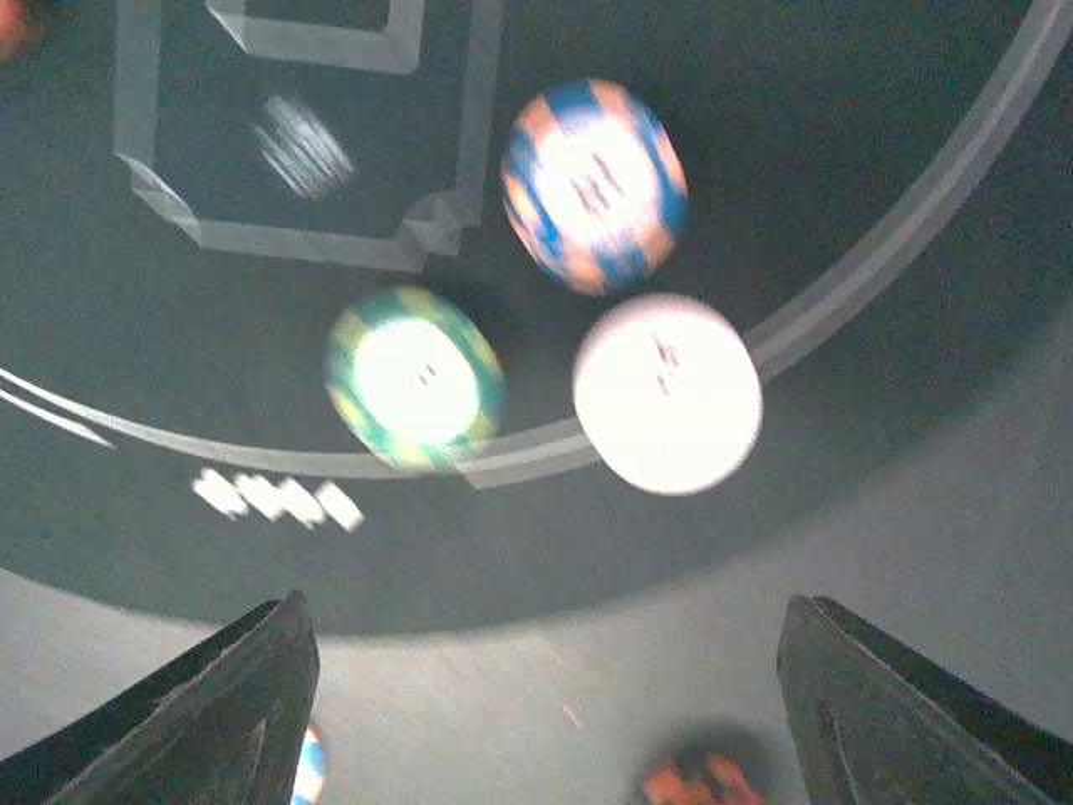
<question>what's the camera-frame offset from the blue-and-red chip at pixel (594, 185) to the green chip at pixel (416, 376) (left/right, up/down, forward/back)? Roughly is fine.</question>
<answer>2 inches left, 2 inches down, 0 inches forward</answer>
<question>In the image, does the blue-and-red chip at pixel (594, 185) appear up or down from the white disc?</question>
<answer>up</answer>
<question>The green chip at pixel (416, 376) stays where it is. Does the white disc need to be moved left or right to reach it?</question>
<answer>left</answer>
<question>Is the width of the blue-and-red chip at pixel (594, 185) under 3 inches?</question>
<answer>yep</answer>
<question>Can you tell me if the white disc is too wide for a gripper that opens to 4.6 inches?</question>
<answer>nope</answer>
